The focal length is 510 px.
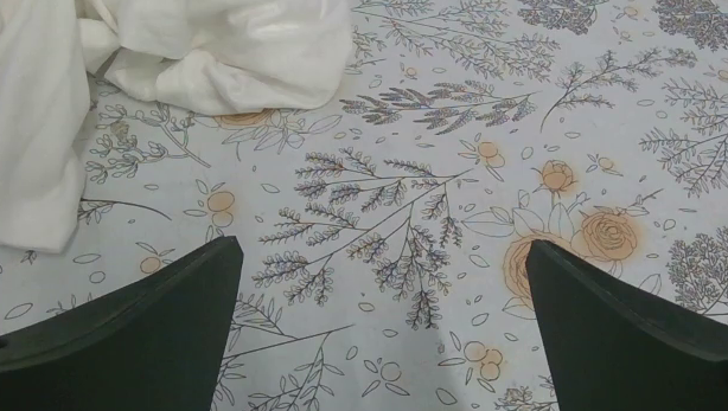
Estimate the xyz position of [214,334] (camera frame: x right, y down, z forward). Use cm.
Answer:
(-3.7, 3.2, 13.0)

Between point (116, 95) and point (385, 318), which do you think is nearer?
point (385, 318)

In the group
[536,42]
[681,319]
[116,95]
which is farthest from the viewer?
[536,42]

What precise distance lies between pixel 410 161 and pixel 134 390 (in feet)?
0.63

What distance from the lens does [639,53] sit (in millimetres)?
307

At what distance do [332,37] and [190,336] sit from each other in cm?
20.2

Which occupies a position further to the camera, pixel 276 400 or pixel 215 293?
pixel 276 400

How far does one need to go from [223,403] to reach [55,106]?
14.8cm

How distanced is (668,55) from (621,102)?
0.194ft

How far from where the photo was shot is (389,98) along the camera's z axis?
0.28m

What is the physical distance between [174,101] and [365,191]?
11.2cm

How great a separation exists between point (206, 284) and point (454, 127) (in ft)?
0.60

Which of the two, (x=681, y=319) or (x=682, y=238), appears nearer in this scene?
(x=681, y=319)

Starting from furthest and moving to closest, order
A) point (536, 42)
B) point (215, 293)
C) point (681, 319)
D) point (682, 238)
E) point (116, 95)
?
point (536, 42) → point (116, 95) → point (682, 238) → point (215, 293) → point (681, 319)

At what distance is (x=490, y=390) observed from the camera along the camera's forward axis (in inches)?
8.20

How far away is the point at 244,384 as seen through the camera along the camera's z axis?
209 mm

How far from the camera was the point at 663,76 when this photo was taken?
29.8 cm

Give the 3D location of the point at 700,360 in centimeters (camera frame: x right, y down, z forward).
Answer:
(4.6, 2.1, 6.7)

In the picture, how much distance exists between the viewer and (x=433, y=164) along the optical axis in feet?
0.86

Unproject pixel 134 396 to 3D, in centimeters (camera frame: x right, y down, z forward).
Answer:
(-4.0, 3.3, 9.2)

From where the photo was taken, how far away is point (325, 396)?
207 millimetres

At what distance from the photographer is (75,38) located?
0.23 m

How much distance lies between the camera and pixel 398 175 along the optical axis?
259mm
